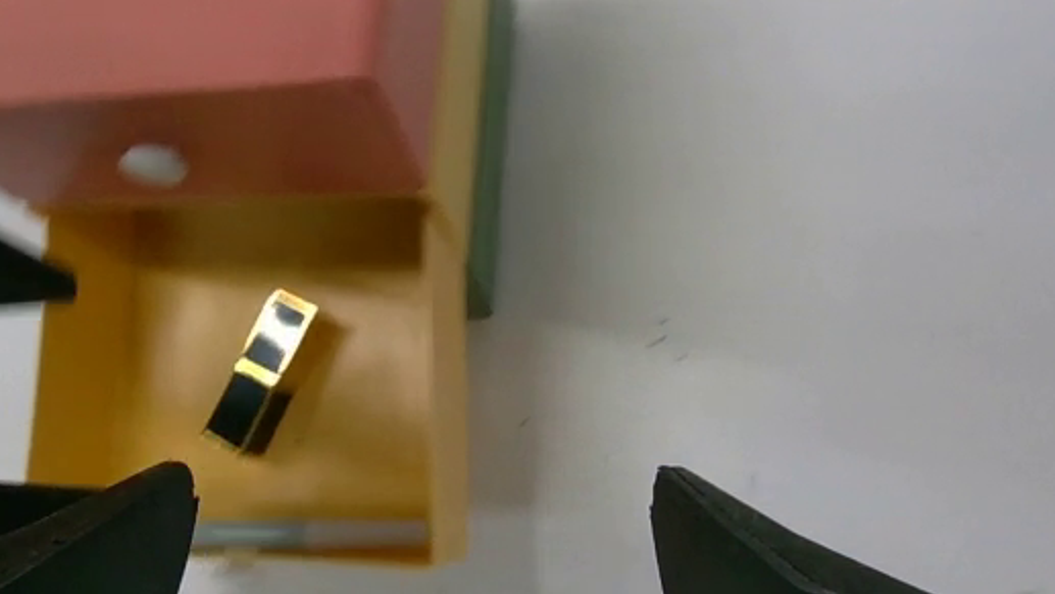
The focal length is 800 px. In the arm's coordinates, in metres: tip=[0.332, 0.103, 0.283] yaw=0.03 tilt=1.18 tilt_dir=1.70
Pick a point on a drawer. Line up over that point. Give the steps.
Drawer: pixel (239, 43)
Where the gripper would land: (571, 572)
Error right in the image ~ -0.073 m
Error up in the image ~ 0.146 m
Image right, in the arm's axes = (cos(yaw), sin(yaw)) = (cos(0.03), sin(0.03)) = (1.000, 0.030)
Image up, in the arm's axes = (-sin(yaw), cos(yaw)) = (-0.030, 1.000)
Move = error right * image right + error up * image up = -0.073 * (1.000, 0.030) + 0.146 * (-0.030, 1.000) = (-0.077, 0.144) m
Target = tip + move = (0.332, 0.103) + (-0.077, 0.144) = (0.255, 0.247) m
Length of the move = sqrt((-0.077)**2 + 0.144**2) = 0.163 m
Lined up to begin with (within 0.02 m)? 0.163 >= 0.02, so no
